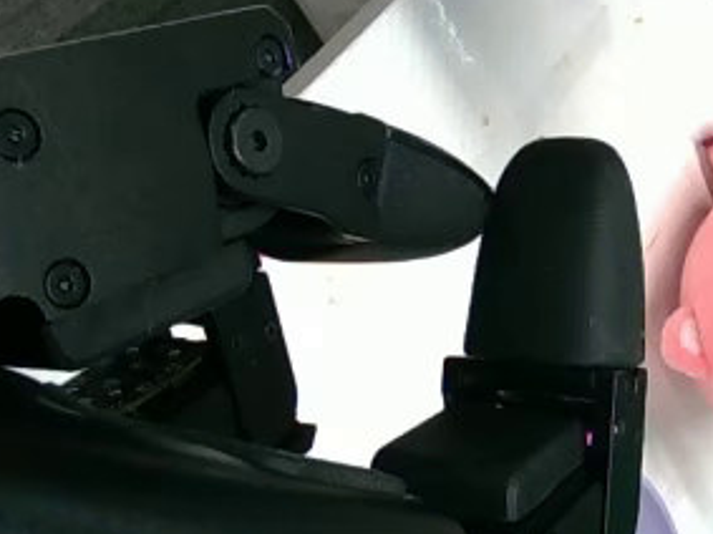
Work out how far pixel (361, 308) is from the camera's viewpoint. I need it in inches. Approximately 13 in.
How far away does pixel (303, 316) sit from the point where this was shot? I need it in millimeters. Approximately 304 mm.
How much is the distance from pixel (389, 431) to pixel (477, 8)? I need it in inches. Approximately 6 in.
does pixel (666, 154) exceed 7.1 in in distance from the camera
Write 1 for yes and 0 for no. 1
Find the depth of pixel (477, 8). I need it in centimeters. Approximately 34 cm.
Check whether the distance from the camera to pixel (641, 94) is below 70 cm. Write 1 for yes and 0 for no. 1
